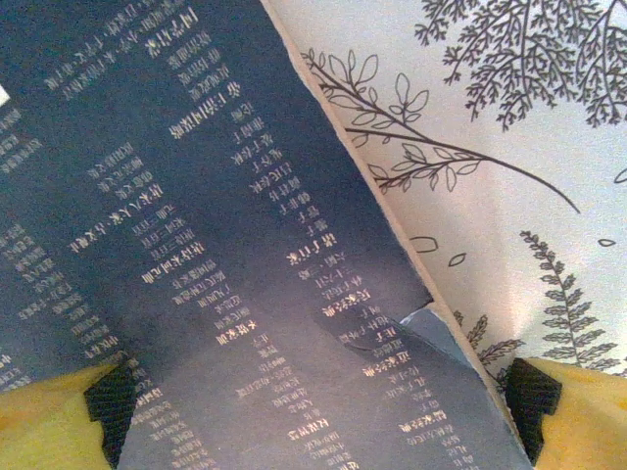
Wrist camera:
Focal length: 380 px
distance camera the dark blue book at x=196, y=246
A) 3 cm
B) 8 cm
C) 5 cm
B) 8 cm
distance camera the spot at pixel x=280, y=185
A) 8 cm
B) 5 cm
A) 8 cm
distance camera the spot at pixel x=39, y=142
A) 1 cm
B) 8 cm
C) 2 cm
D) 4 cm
B) 8 cm
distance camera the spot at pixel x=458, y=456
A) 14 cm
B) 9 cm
B) 9 cm
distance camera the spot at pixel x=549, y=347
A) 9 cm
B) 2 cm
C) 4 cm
A) 9 cm
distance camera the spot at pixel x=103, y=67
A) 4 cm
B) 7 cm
B) 7 cm
